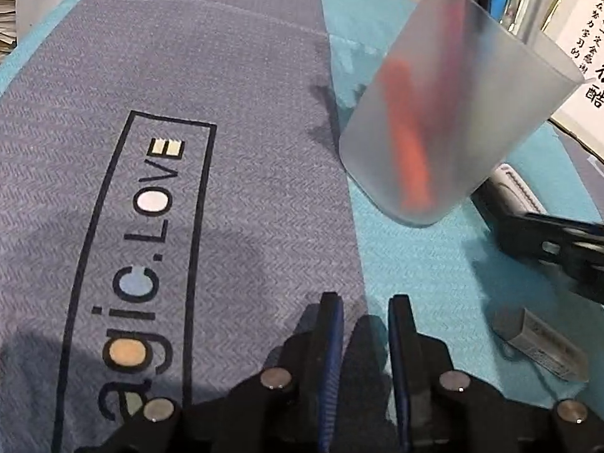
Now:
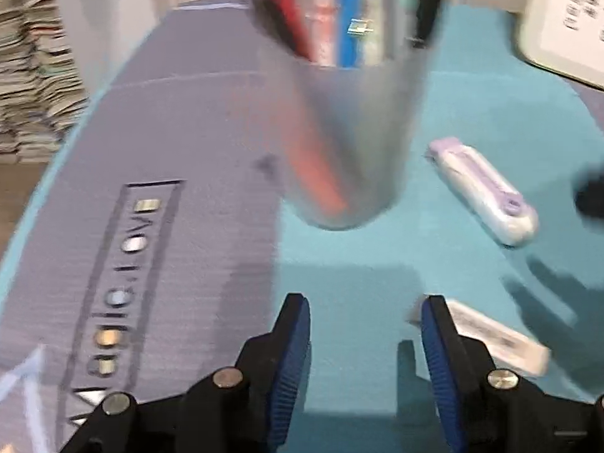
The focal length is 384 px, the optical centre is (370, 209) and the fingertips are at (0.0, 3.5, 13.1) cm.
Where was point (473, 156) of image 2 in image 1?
[513, 174]
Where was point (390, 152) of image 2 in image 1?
[502, 150]
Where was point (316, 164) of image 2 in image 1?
[418, 144]
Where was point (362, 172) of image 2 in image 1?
[466, 165]
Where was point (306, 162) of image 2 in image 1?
[411, 139]
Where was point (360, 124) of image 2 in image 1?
[499, 108]
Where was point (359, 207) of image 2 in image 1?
[441, 205]
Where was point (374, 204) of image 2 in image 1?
[450, 203]
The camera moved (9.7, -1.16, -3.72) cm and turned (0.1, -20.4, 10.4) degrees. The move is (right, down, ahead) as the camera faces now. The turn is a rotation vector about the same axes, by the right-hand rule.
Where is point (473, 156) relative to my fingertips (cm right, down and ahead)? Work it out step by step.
In image 1: (513, 174)
Lens distortion: small
Without the rotation = (513, 174) rotated by (-0.1, 20.4, -10.4) degrees = (689, 121)
Disparity in x = 689 - 473 = 216 px
Pixels from centre = 689 - 370 = 319 px
Depth = (focal length * move right - pixels from centre * move ahead) / disparity = (384 * 9.7 - 319 * (-3.72)) / 216 = (3724.8 - (-1186.68)) / 216 = 4911.48 / 216 = 22.7 cm
Right of the camera = (x - centre x) * depth / focal length = (473 - 370) * 22.7 / 384 = 6.1 cm
Down from the camera = (y - centre y) * depth / focal length = (156 - 209) * 22.7 / 384 = -3.1 cm
Offset = (right, down, depth) - fingertips = (6.1, -3.1, 22.7) - (0.0, 3.5, 13.1) = (6.1, -6.6, 9.6) cm
Is that point where the fingertips would close? no
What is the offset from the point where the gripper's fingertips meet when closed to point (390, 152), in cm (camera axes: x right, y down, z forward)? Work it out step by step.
In image 1: (502, 150)
Lens distortion: small
Without the rotation = (502, 150) rotated by (-0.1, 20.4, -10.4) degrees = (667, 96)
Disparity in x = 667 - 390 = 277 px
Pixels from centre = 667 - 370 = 297 px
Depth = (focal length * move right - pixels from centre * move ahead) / disparity = (384 * 9.7 - 297 * (-3.72)) / 277 = (3724.8 - (-1104.84)) / 277 = 4829.64 / 277 = 17.4 cm
Right of the camera = (x - centre x) * depth / focal length = (390 - 370) * 17.4 / 384 = 0.9 cm
Down from the camera = (y - centre y) * depth / focal length = (152 - 209) * 17.4 / 384 = -2.6 cm
Offset = (right, down, depth) - fingertips = (0.9, -2.6, 17.4) - (0.0, 3.5, 13.1) = (0.9, -6.1, 4.3) cm
Is that point where the fingertips would close? no
